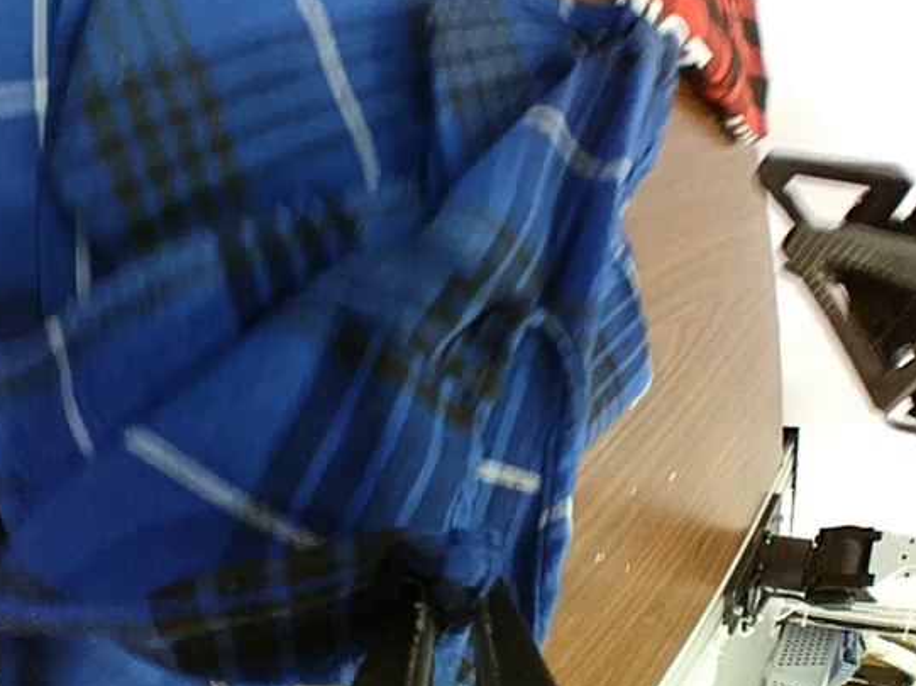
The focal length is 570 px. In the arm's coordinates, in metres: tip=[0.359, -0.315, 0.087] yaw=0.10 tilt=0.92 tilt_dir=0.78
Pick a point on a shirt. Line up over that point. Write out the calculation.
Shirt: pixel (271, 331)
Spot straight below the gripper: (340, 551)
Gap right in the picture ≈ -0.012 m
Gap up in the picture ≈ 0.049 m
Picture right, in the arm's axes = (cos(yaw), sin(yaw)) = (cos(0.10), sin(0.10)) = (0.995, 0.100)
Picture up, in the arm's axes = (-sin(yaw), cos(yaw)) = (-0.100, 0.995)
Move = gap right · picture right + gap up · picture up = -0.012 · (0.995, 0.100) + 0.049 · (-0.100, 0.995) = (-0.017, 0.048) m
Target = tip + move = (0.359, -0.315) + (-0.017, 0.048) = (0.342, -0.267) m
Length of the move = √((-0.017)² + 0.048²) = 0.051 m
Already lined up (within 0.02 m)? 0.051 ≥ 0.02, so no
